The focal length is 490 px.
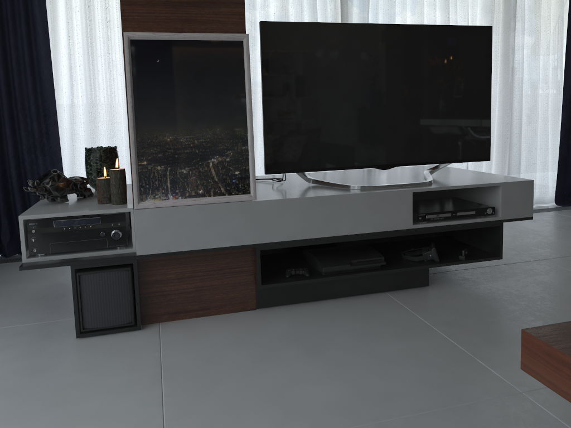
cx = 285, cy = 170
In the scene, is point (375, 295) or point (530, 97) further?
point (530, 97)

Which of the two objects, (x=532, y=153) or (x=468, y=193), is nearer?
(x=468, y=193)

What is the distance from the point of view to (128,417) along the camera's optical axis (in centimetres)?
143

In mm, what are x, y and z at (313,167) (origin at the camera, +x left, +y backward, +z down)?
(-133, -2367, -13)

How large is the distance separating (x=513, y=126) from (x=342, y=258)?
106 inches

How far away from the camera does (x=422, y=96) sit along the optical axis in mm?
2483

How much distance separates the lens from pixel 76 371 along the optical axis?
1705mm

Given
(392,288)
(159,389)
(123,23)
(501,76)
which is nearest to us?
(159,389)

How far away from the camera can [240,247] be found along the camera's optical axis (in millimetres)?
2099

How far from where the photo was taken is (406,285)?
7.85ft

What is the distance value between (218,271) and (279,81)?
90 cm

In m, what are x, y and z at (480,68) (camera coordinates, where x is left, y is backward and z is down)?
(-1.01, -2.56, -0.53)

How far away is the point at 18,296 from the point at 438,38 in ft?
8.12

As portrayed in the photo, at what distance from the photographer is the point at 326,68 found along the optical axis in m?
2.34

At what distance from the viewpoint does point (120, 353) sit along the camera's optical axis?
1.83 meters

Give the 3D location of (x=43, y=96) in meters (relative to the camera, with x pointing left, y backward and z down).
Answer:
(1.56, -3.17, -0.47)

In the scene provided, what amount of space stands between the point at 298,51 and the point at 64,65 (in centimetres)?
185

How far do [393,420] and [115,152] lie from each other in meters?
1.83

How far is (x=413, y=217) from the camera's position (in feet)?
7.72

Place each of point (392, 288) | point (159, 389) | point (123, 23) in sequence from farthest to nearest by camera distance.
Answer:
point (392, 288)
point (123, 23)
point (159, 389)

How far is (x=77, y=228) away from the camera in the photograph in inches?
77.9

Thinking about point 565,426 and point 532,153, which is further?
point 532,153

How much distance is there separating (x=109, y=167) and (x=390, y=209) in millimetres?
1272
